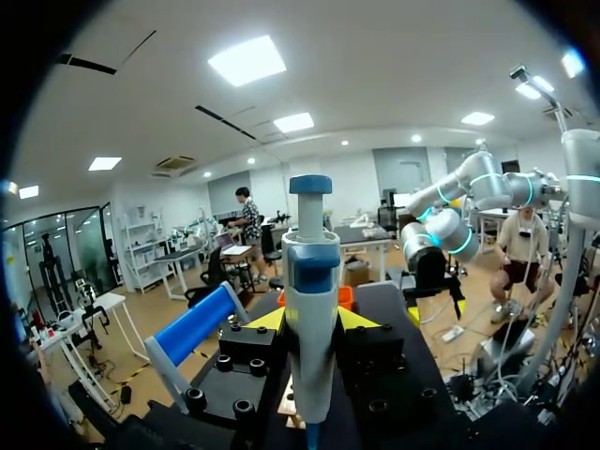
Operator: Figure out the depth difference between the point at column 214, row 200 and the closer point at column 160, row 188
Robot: 1.89m.
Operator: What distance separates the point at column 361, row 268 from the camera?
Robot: 2.48m.
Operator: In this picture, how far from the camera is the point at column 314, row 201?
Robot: 0.08m.
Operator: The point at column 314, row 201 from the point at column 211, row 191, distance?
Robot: 6.85m.
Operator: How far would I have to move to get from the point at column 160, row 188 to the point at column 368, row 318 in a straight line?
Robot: 5.59m.
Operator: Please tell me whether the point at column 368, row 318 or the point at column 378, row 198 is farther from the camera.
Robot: The point at column 378, row 198.
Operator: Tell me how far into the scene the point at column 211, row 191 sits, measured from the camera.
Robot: 5.92m.
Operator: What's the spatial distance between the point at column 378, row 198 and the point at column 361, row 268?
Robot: 3.39m.
